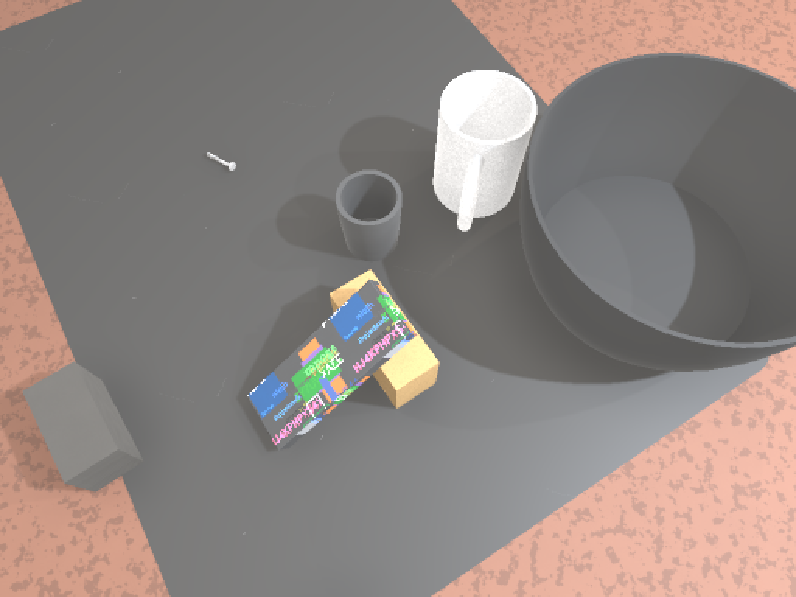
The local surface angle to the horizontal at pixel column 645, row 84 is 86°.
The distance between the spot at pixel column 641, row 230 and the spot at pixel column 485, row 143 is 15.0 cm.
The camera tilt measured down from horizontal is 65°.
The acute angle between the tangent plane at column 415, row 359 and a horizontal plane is 0°.
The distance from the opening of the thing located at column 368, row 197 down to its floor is 5.2 cm.
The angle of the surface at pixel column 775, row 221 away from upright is 19°.
